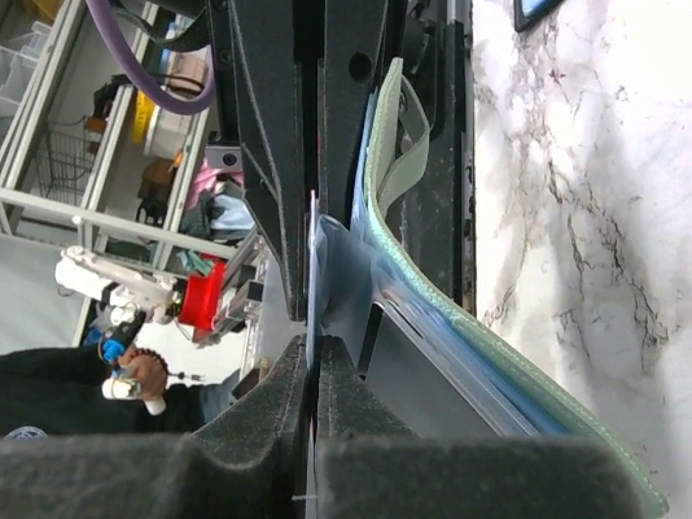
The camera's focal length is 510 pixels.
pixel <138, 225> camera depth - 202.4 centimetres
the holder at pixel <468, 341> camera depth - 12.3 centimetres
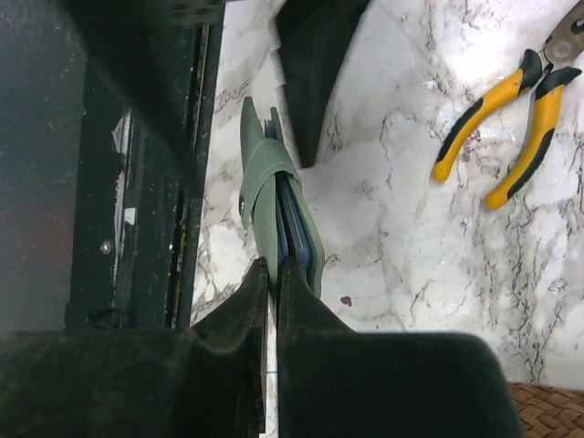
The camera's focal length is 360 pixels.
pixel <8, 301> camera depth - 41.0 centimetres
the holder at pixel <267, 192> camera depth - 14.8 centimetres
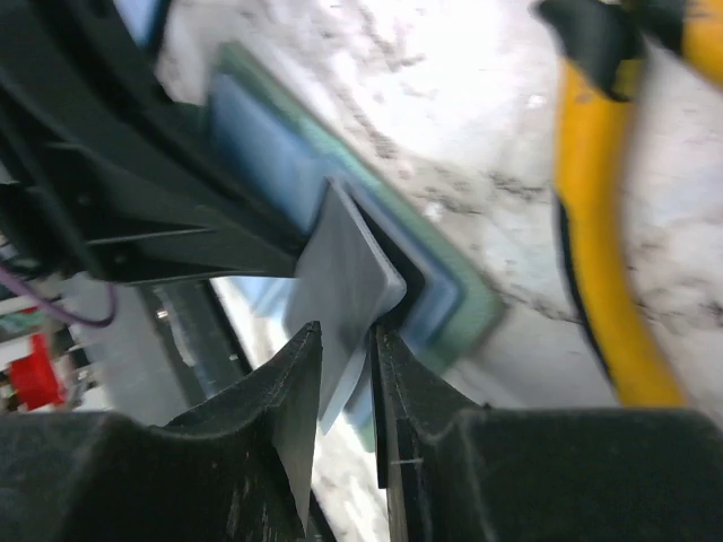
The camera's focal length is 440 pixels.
the grey card at pixel <339, 271> camera depth - 16.3 centimetres
pixel <278, 286> camera depth - 20.8 centimetres
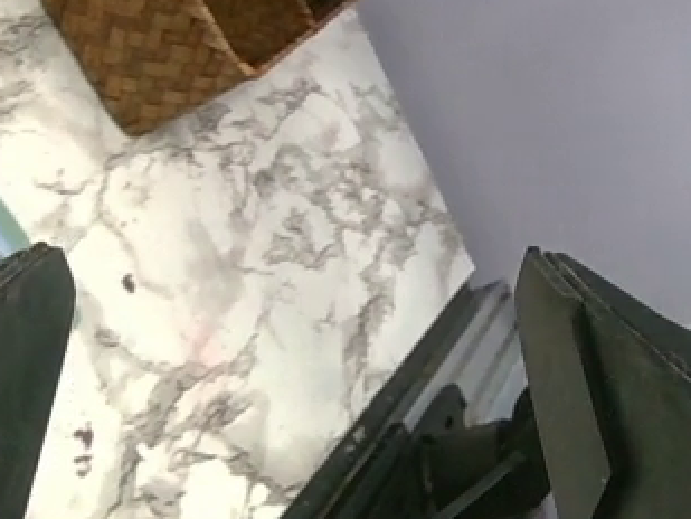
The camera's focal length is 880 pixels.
pixel <215, 352> camera depth - 45.4 centimetres
pixel <595, 502> camera depth - 11.7 centimetres
